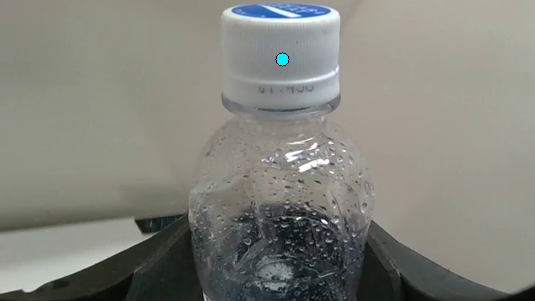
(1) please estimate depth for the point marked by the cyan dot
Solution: 0.087 m
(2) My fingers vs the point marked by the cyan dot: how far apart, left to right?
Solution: right by 0.003 m
